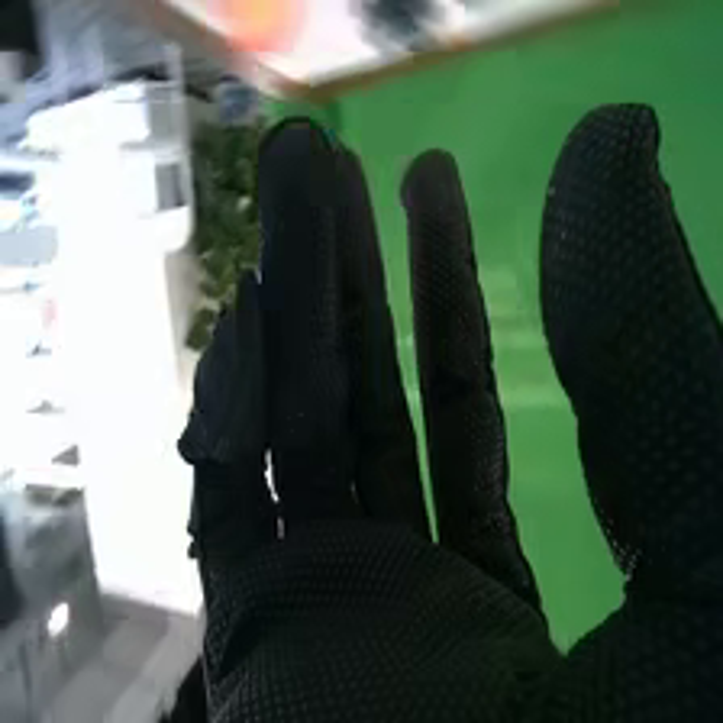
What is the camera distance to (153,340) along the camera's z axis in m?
2.594

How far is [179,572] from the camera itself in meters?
2.813

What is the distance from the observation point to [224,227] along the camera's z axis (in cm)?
258.9

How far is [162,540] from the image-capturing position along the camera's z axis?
110.57 inches

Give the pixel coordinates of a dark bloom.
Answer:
(401,17)

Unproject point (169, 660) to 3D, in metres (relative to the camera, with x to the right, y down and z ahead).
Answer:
(-1.466, 1.271, 2.711)

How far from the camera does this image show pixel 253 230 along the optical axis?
260.1 cm

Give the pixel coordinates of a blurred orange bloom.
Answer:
(259,20)

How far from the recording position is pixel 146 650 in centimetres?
276.3

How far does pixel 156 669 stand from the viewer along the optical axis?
266.4 centimetres

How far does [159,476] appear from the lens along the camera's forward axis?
2.740 meters
